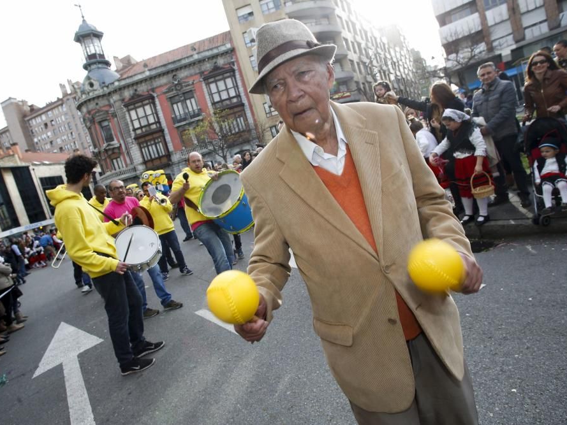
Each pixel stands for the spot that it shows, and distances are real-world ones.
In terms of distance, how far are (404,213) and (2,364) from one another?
277 inches

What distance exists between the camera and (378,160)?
1557mm

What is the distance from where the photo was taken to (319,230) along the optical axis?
150 centimetres

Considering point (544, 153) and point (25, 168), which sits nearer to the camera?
point (544, 153)

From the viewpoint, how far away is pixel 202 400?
3264mm

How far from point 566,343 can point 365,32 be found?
64071mm

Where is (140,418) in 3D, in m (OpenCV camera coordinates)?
(-1.31, 1.89, 3.26)

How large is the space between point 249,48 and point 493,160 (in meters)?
38.0

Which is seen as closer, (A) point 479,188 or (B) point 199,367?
(B) point 199,367

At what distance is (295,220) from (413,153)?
2.07 feet

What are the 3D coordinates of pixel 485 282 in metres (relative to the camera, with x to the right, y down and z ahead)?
(2.20, 0.77, 4.01)

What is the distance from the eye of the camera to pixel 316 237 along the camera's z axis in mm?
1508

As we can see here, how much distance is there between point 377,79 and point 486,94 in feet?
183

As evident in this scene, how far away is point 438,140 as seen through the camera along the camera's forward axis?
6.56m

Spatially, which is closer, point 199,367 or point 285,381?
point 285,381

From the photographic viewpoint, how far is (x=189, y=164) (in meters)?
5.96

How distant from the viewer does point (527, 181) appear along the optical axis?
6.01 meters

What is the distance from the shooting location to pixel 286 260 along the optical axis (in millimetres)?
1767

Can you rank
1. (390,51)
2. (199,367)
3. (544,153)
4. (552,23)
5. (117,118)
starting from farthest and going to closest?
1. (390,51)
2. (117,118)
3. (552,23)
4. (544,153)
5. (199,367)

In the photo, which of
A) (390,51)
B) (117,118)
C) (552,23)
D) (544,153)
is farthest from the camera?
(390,51)

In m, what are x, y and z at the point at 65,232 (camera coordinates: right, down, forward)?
(-2.31, 0.21, 3.74)

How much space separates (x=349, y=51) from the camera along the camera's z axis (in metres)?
45.8

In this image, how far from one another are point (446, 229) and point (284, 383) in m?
2.26
